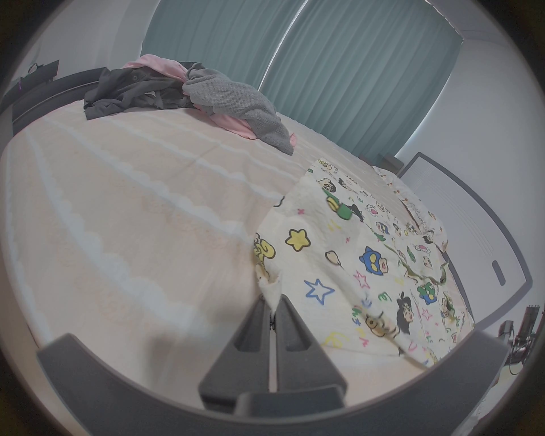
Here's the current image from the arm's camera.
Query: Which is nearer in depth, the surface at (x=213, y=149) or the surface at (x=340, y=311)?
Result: The surface at (x=340, y=311)
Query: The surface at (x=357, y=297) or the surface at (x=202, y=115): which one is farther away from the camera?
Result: The surface at (x=202, y=115)
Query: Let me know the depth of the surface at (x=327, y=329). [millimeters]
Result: 86 mm
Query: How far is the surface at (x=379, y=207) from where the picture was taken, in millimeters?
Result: 353 mm
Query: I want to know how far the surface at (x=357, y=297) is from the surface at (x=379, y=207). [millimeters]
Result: 344 mm
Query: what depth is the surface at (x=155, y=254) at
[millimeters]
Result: 81 mm
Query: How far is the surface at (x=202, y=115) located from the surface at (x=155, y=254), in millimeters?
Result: 385 mm
